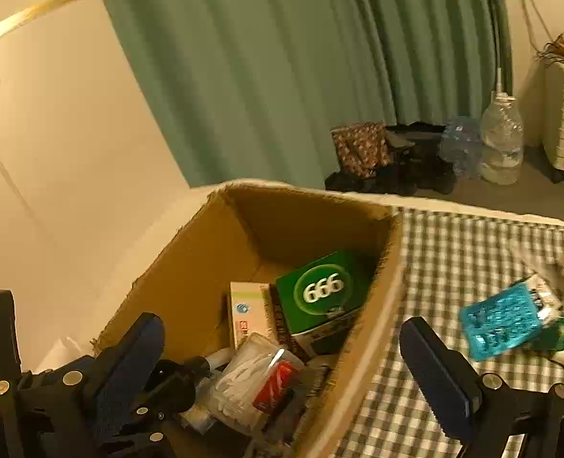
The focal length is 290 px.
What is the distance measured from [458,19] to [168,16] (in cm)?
154.3

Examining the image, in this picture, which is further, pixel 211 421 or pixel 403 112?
pixel 403 112

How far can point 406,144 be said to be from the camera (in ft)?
4.963

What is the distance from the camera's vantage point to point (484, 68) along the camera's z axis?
48.15 inches

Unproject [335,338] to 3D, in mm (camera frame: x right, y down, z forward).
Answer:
(52, 106, 269)

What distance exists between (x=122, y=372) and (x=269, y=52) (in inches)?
38.69

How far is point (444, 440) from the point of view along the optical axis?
0.634 feet

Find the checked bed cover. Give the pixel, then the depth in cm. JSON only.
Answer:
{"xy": [396, 412], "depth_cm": 23.4}

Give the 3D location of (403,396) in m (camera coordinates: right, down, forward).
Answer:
(0.123, 0.169, 0.244)

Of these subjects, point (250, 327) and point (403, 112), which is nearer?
point (250, 327)

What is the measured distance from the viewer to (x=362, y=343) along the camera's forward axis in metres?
0.182

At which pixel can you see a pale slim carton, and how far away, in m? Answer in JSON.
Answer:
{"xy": [248, 311], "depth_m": 0.313}

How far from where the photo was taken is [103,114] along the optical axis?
43.9 cm

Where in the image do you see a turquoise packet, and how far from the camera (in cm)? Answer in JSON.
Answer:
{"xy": [501, 319], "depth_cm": 24.3}

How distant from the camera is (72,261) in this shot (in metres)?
0.430

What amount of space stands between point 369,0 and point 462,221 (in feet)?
5.401

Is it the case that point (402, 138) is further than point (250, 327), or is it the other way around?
point (402, 138)

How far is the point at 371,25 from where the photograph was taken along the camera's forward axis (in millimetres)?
1378

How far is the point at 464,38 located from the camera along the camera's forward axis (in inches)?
45.93

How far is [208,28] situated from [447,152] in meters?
1.211

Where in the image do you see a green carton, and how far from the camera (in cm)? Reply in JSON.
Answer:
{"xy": [324, 295], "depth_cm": 27.4}
